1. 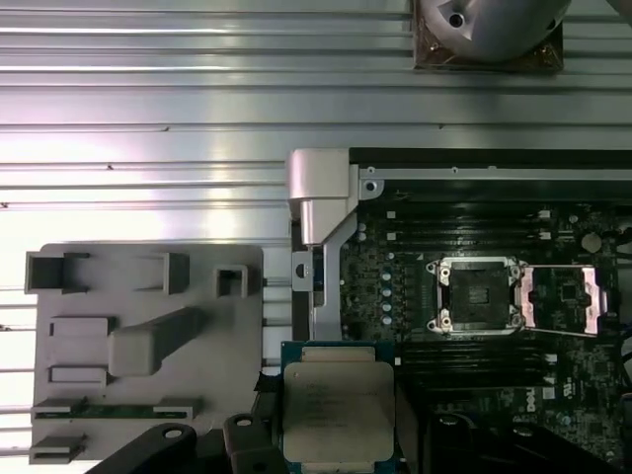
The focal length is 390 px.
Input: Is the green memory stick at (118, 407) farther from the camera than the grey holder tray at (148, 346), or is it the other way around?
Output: green memory stick
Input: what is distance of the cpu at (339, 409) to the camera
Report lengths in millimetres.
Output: 150
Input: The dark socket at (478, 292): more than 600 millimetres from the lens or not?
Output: No.
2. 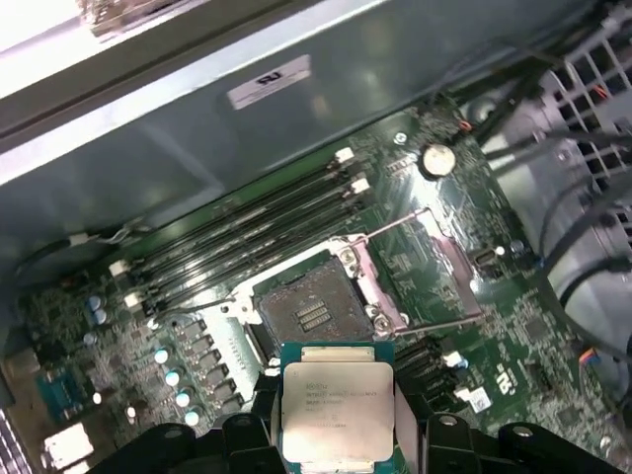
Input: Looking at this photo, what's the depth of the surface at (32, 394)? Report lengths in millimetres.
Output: 220
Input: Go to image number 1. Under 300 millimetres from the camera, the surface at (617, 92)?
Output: No.
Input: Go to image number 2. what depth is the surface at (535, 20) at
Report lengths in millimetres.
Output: 211
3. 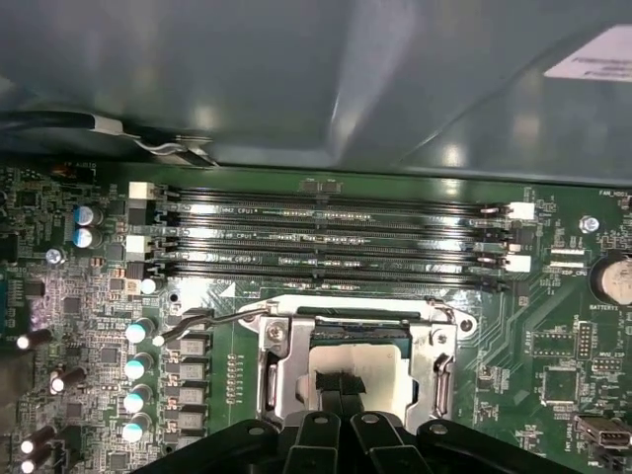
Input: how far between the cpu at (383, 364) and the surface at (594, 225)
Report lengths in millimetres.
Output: 112
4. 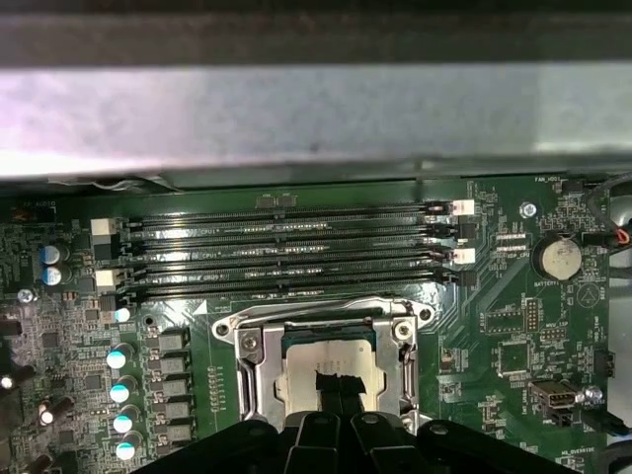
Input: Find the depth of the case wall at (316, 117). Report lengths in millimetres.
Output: 27
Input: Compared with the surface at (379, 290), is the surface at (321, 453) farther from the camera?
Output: No.
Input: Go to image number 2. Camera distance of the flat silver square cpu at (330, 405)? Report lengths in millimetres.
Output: 150
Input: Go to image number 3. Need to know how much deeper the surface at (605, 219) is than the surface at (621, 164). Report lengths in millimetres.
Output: 40
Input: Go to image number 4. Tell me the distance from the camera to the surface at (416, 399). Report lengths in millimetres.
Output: 185
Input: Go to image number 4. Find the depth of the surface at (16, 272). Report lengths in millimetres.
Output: 169
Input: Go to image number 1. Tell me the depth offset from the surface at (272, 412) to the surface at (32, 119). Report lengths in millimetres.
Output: 265
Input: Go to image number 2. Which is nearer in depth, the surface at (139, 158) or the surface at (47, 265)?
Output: surface at (139, 158)
